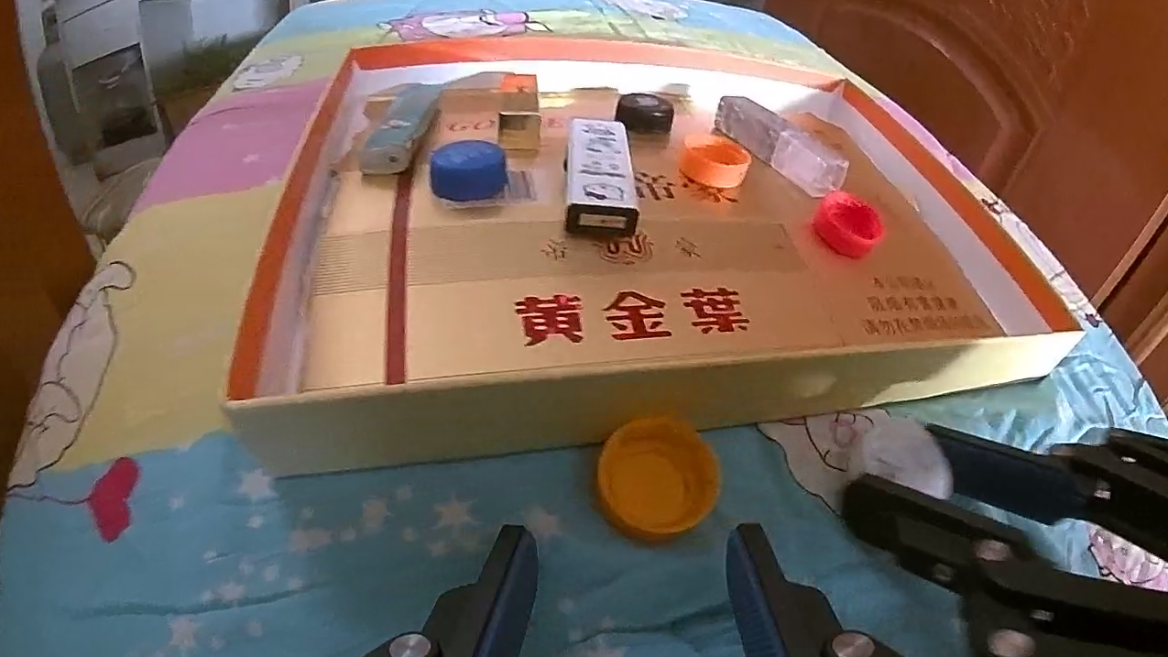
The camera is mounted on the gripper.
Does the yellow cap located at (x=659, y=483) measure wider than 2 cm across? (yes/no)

yes

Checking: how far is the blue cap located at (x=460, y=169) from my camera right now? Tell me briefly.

Somewhere near 18.6 cm.

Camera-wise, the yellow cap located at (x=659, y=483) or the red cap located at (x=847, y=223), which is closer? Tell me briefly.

It looks like the yellow cap is nearer.

